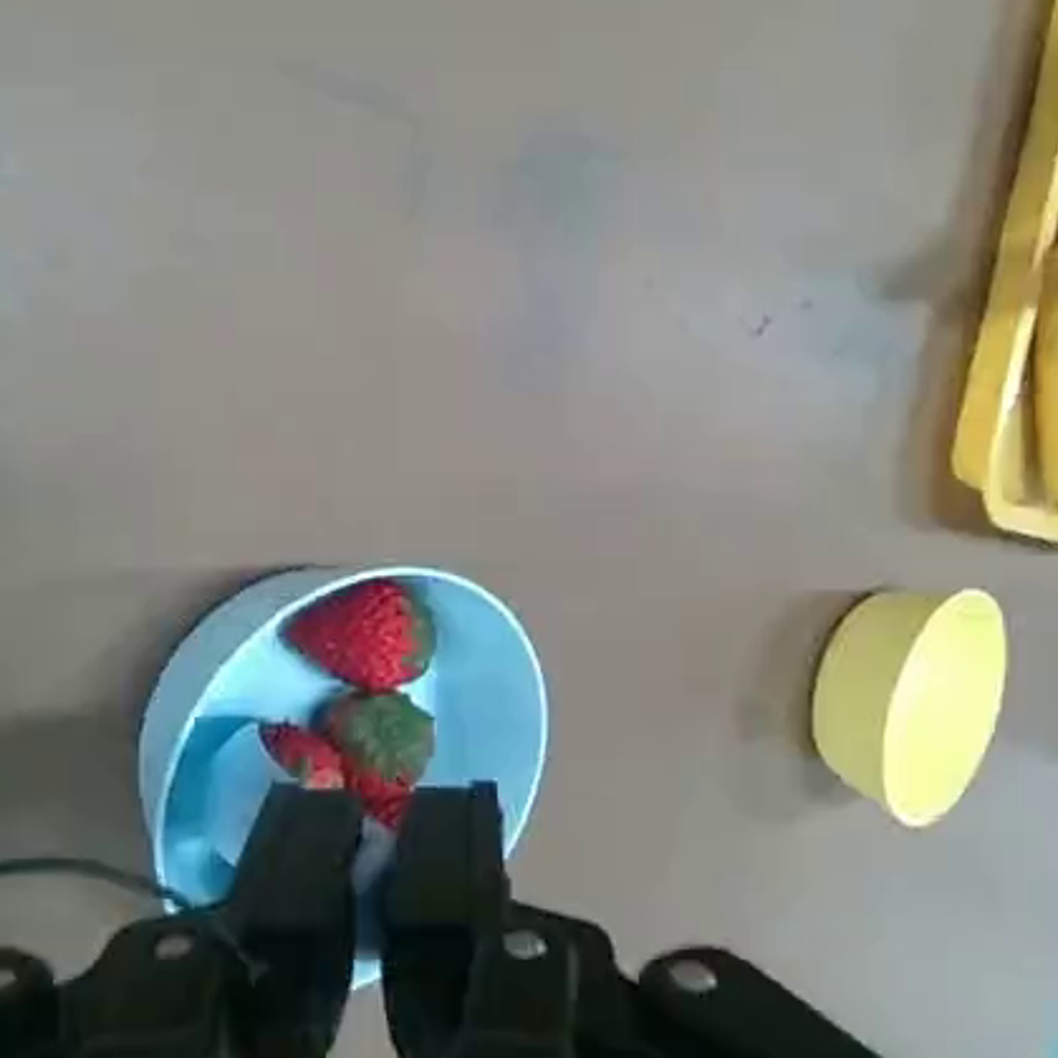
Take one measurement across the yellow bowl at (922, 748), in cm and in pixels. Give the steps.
True span ≈ 10.1 cm
Edge pixels: (880, 805), (933, 594)
Apparent span = √((933 − 880)² + (805 − 594)²) = 218 px
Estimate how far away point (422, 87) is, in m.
0.29
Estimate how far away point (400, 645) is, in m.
0.27
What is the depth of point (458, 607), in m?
0.28
